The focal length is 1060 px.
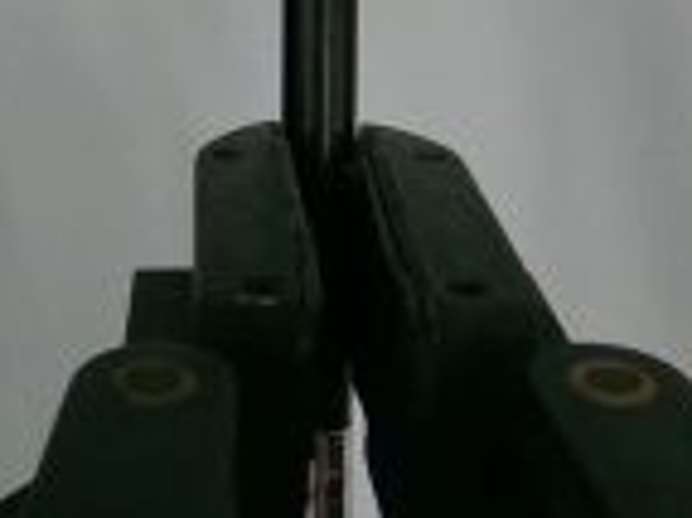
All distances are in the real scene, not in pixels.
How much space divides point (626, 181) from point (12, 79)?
11.9 centimetres

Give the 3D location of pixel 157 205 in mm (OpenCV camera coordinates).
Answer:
(-36, -10, 198)

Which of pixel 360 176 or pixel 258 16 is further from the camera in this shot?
pixel 258 16

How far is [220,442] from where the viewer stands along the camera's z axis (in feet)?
0.212

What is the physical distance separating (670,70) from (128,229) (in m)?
0.108

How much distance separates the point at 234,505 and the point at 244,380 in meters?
0.016

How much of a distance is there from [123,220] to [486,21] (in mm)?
79

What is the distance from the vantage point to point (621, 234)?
0.679ft

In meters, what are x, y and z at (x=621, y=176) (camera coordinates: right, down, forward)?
(0.052, -0.016, 0.206)

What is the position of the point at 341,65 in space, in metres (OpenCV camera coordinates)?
(-0.001, -0.016, 0.088)

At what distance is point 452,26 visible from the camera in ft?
0.660

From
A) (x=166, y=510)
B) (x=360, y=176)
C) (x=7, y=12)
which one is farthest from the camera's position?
(x=7, y=12)

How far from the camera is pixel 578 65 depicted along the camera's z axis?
20.4cm

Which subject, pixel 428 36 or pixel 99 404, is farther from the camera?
pixel 428 36

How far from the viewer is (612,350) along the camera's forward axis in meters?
0.077

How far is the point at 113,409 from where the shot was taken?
67mm

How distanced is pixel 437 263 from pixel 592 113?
5.31 inches

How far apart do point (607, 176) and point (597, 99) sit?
15mm

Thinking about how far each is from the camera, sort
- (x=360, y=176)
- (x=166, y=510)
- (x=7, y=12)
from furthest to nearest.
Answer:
1. (x=7, y=12)
2. (x=360, y=176)
3. (x=166, y=510)

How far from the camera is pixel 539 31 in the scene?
0.203 meters

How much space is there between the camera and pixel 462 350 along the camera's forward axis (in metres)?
0.075

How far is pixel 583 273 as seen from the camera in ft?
0.678

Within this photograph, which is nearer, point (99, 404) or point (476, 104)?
point (99, 404)
